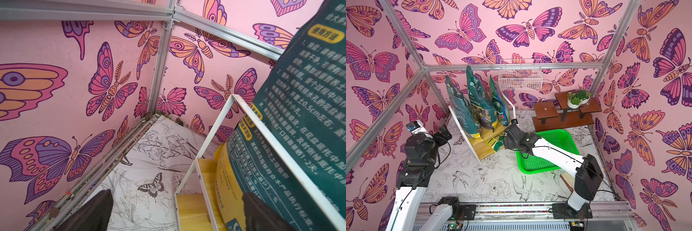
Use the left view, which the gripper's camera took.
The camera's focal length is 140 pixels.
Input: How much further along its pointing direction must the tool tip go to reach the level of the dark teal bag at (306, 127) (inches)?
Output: 1.7 in.
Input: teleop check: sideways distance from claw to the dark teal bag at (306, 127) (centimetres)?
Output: 11.2 cm right.
